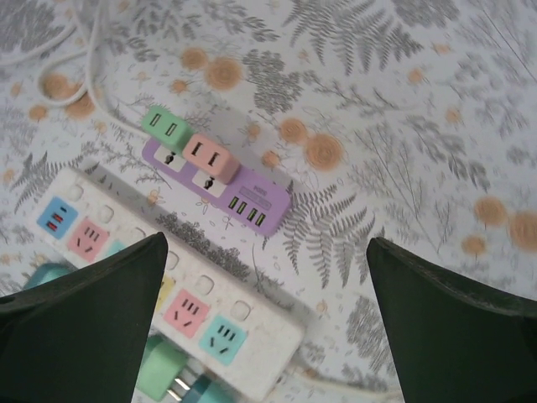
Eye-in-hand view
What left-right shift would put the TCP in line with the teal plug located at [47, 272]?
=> left: 225 millimetres
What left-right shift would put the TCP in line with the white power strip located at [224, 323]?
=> left: 41 millimetres
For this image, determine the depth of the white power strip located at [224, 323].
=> ~304 millimetres
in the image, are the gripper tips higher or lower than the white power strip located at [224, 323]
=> higher
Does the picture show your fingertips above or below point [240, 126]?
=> below
